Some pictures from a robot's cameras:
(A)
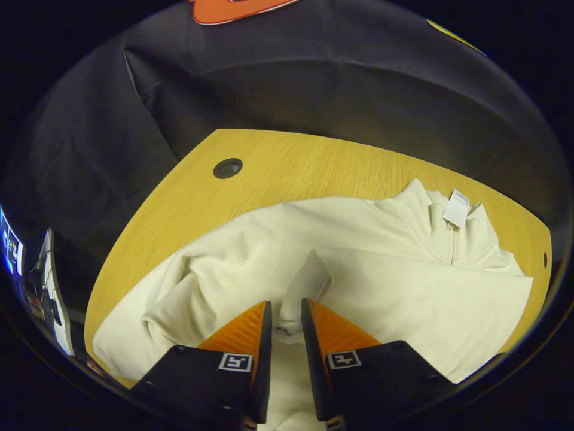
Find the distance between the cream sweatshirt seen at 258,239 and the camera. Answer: Seen from the camera, the cream sweatshirt seen at 258,239 lies at a depth of 20 cm.
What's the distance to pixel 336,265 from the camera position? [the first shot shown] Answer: The distance from the camera to pixel 336,265 is 17 cm.
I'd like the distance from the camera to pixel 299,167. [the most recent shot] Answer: The distance between the camera and pixel 299,167 comes out to 29 cm.
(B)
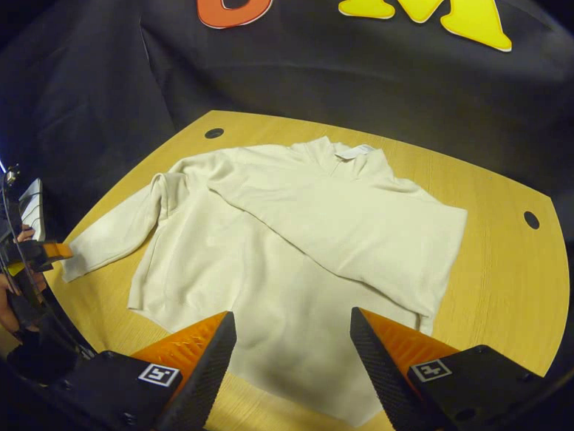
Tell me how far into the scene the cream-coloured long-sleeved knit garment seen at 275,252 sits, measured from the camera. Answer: Looking through the camera, the cream-coloured long-sleeved knit garment seen at 275,252 is about 34 cm away.
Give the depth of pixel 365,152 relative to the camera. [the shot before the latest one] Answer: From the look of it, pixel 365,152 is 31 cm from the camera.
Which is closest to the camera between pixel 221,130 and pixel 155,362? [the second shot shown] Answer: Between pixel 221,130 and pixel 155,362, the lens is nearest to pixel 155,362.
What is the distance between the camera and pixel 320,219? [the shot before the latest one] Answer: From where the picture was taken, pixel 320,219 is about 21 cm away.
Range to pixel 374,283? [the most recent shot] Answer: Pixel 374,283 sits 27 cm from the camera.
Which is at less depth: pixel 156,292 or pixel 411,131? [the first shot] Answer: Pixel 156,292 and pixel 411,131 differ in depth, and the closer of them is pixel 156,292.
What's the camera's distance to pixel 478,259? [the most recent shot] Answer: The distance between the camera and pixel 478,259 comes out to 30 cm.
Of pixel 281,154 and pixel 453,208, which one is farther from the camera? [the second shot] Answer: Of pixel 453,208 and pixel 281,154, the more remote from the camera is pixel 281,154.
